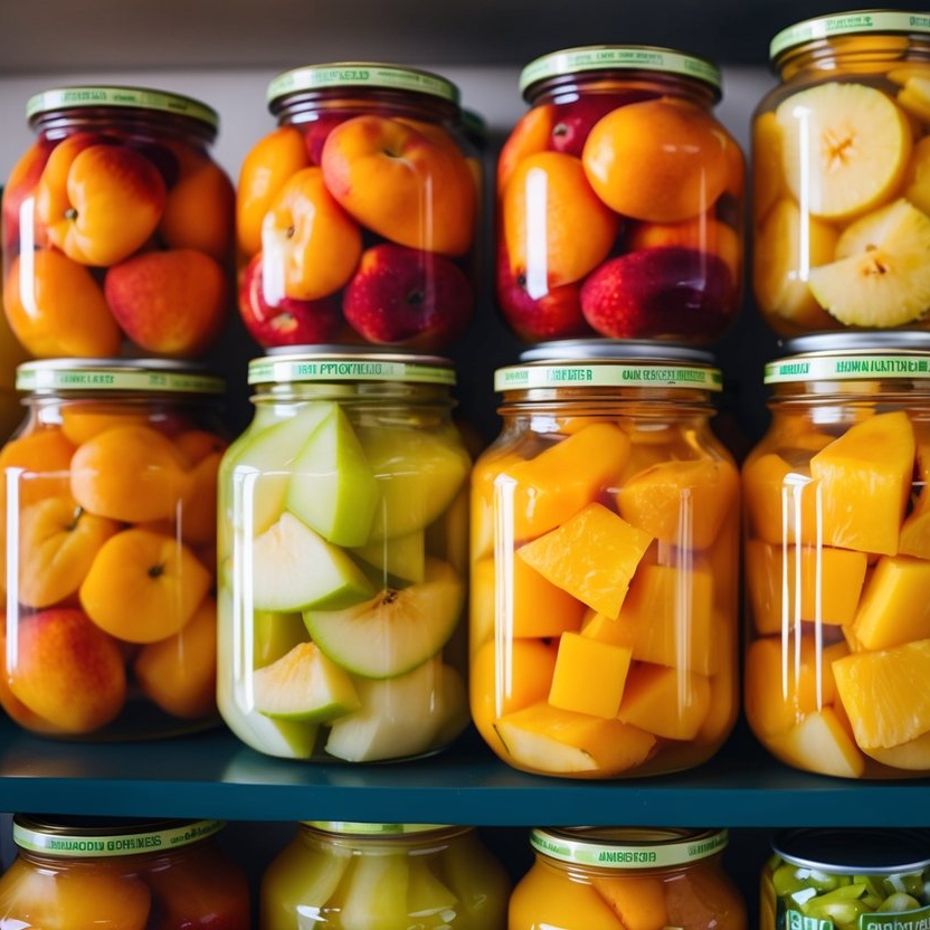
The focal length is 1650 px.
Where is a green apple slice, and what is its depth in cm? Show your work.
Position in the image: (392, 625)
Edges: (323, 652), (463, 597)
Span in the image = sqrt((463 - 323)^2 + (652 - 597)^2) = 150 px
True span ≈ 5.6 cm
Depth = focal length * true span / span in the image = 1650 * 5.6 / 150 = 61.6 cm
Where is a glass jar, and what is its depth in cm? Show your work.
Position in the image: (605, 566)
Edges: (600, 777), (608, 345)
Span in the image = sqrt((608 - 600)^2 + (777 - 345)^2) = 432 px
True span ≈ 15.8 cm
Depth = focal length * true span / span in the image = 1650 * 15.8 / 432 = 60.3 cm
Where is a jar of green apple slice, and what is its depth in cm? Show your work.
Position in the image: (342, 559)
Edges: (339, 758), (351, 351)
Span in the image = sqrt((351 - 339)^2 + (758 - 351)^2) = 407 px
True span ≈ 15.4 cm
Depth = focal length * true span / span in the image = 1650 * 15.4 / 407 = 62.4 cm
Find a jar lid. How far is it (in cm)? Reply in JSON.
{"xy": [874, 26], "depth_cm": 63.9}
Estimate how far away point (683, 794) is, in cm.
59.6
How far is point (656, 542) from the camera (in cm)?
60.2
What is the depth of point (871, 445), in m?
0.602
